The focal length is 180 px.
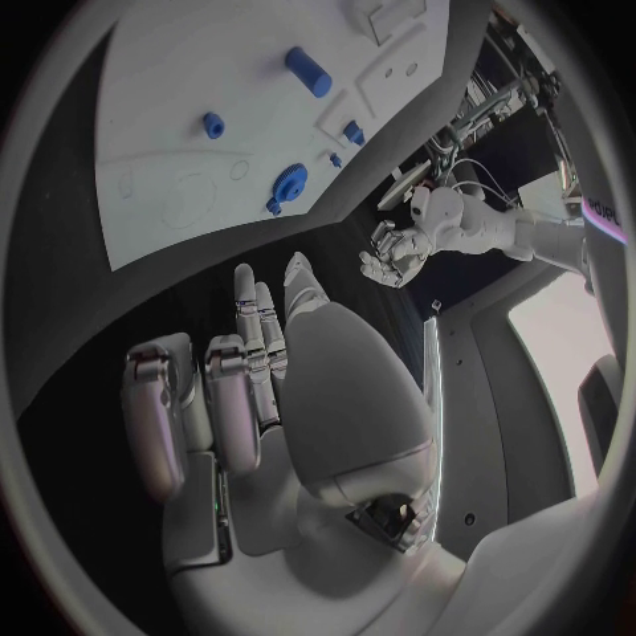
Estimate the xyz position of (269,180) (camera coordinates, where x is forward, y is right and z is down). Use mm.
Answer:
(211, -59, -149)

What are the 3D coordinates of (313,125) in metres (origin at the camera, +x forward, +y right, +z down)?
(0.169, 0.000, -0.187)

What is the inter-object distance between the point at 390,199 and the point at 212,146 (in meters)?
1.840

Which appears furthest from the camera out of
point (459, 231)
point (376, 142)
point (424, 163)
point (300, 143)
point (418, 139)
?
point (424, 163)

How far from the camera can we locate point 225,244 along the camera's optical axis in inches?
10.80

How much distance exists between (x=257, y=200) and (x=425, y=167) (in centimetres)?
172.3

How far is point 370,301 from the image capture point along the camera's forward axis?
1473mm

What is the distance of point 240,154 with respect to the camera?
138mm

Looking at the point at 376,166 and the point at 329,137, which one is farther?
the point at 376,166

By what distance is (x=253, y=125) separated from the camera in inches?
4.65

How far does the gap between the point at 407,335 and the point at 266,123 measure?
7.310ft

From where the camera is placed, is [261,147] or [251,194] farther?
[251,194]

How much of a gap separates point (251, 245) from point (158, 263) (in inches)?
7.97

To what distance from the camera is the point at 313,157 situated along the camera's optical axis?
9.00 inches

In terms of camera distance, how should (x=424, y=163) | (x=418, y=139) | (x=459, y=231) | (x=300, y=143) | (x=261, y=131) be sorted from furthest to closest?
1. (x=424, y=163)
2. (x=418, y=139)
3. (x=459, y=231)
4. (x=300, y=143)
5. (x=261, y=131)

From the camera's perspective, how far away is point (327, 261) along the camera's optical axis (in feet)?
3.789

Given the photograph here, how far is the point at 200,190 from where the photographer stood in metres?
0.138

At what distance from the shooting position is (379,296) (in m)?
1.686

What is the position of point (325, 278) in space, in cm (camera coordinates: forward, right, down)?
(108.8, 7.5, -19.1)

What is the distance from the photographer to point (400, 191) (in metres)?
1.483

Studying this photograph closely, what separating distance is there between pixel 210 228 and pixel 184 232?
0.038 meters

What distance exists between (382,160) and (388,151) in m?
0.036

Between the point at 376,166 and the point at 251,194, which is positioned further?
the point at 376,166
